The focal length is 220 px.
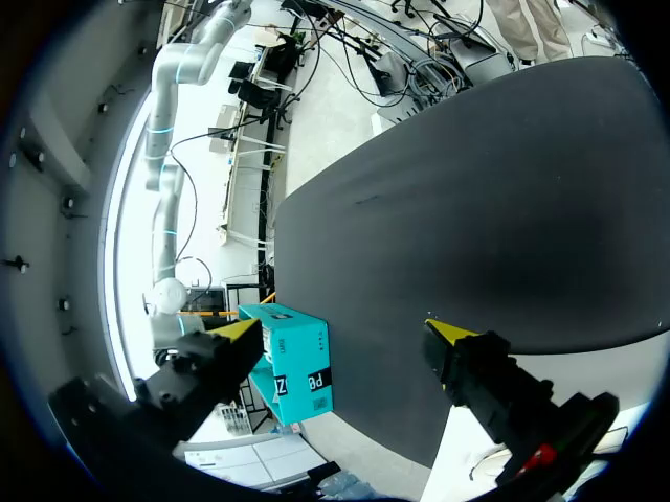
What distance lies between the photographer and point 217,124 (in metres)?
2.929

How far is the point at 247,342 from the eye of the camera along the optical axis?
0.263 ft

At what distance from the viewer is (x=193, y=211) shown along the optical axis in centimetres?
271.9

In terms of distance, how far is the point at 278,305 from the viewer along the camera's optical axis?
0.776 meters

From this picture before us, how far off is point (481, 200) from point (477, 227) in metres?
0.038

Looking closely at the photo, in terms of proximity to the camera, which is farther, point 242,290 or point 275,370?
point 242,290

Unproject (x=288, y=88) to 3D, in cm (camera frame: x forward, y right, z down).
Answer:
(297.8, -87.8, -267.9)

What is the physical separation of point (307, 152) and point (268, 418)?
4.147m

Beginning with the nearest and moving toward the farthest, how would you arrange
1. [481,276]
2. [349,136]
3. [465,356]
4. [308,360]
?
[465,356], [481,276], [308,360], [349,136]

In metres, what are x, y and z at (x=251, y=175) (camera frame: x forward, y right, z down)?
(3.323, -1.464, -1.173)

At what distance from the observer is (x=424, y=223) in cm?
33.4

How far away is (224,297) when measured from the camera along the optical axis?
2.509m

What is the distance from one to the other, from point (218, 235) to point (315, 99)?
2338 mm

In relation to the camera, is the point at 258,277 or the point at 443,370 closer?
the point at 443,370

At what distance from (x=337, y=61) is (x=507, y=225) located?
2.885 metres

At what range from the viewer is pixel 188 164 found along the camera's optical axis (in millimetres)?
2711

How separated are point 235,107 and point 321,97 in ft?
6.789

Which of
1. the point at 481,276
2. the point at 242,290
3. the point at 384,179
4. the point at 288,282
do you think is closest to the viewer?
the point at 481,276

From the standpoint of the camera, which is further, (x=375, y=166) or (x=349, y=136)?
(x=349, y=136)

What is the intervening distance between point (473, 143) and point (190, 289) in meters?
3.000

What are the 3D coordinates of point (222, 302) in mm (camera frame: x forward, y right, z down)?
(2477, -1508, 731)

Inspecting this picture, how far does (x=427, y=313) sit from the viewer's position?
0.319 meters

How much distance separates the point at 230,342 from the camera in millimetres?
70
